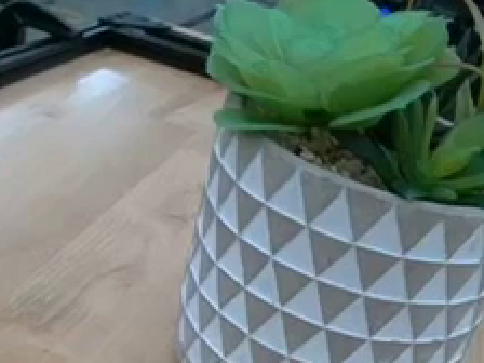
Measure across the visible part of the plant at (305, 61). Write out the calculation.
Actual span ≈ 9.3 cm
Edge pixels: (208, 61), (459, 61)
Span in pixels = 459 - 208 = 251 px
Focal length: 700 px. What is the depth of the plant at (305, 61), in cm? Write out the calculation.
Distance = focal length · actual span / span in pixels = 700 · 9.3 / 251 = 25.9 cm
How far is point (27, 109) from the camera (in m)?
0.539
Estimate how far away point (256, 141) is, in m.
0.246
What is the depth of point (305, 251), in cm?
24.5
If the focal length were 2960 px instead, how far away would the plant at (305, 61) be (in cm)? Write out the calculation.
Distance = focal length · actual span / span in pixels = 2960 · 9.3 / 251 = 109.7 cm
